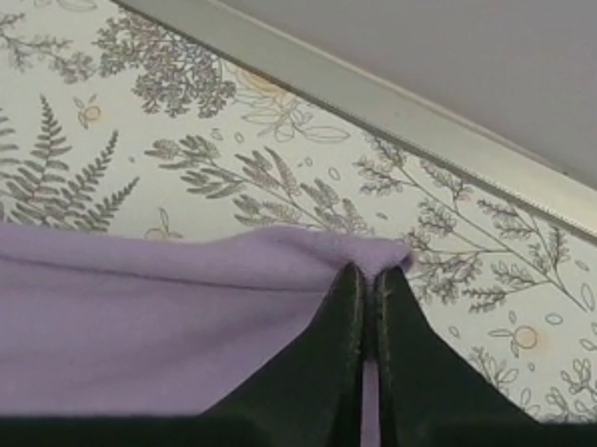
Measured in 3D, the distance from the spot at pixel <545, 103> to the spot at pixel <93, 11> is 0.23 m.
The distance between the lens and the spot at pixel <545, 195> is 0.33 m.
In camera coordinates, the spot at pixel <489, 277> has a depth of 0.32 m.
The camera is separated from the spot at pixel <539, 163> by 0.35 m.
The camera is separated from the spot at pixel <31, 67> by 0.39 m.
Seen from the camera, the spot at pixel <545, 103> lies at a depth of 0.32 m.
